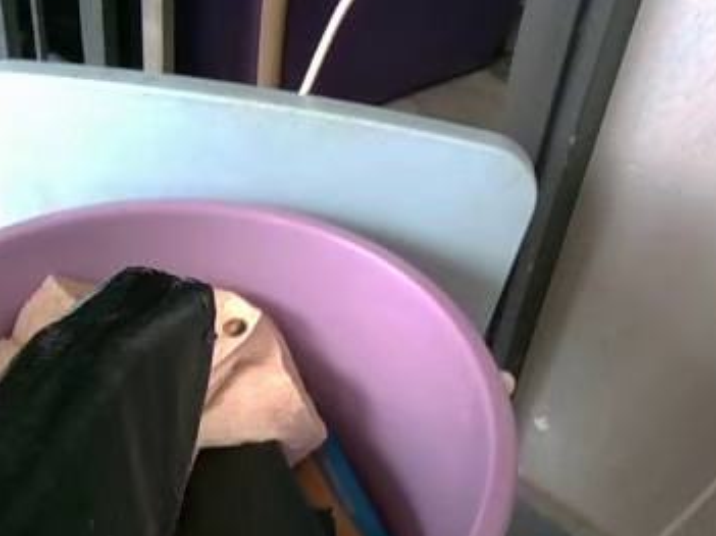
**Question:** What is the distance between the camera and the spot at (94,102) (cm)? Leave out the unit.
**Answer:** 52.9

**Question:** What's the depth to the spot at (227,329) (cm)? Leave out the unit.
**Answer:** 52.5

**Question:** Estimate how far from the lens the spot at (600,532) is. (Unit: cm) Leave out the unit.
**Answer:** 99.7

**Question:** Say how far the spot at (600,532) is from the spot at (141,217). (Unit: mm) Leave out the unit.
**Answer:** 737

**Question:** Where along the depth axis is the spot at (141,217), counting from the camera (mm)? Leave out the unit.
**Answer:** 515

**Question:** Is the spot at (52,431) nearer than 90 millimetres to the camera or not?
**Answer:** Yes

